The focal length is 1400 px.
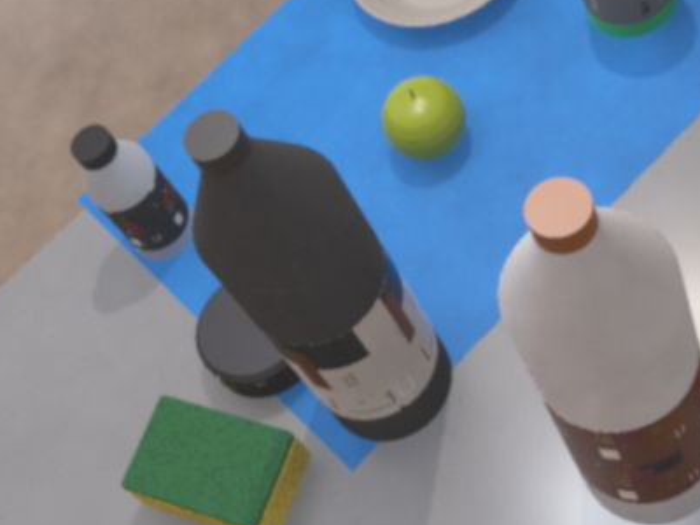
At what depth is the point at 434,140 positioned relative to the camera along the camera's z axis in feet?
3.217

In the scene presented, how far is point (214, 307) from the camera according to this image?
38.41 inches

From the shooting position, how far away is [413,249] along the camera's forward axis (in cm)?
98.9

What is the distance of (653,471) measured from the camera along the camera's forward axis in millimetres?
770

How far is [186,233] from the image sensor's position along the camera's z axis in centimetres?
104.3

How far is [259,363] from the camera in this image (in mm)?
943

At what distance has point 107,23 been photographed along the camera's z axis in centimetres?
145.3

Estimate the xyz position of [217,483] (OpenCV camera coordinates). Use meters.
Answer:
(-0.085, 0.143, 0.907)

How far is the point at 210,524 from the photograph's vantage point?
0.925m

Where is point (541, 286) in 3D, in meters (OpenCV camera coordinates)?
(0.087, 0.011, 0.637)

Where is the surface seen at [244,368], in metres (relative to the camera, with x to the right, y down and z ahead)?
(-0.071, 0.071, 0.945)

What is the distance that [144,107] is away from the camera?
5.119 ft
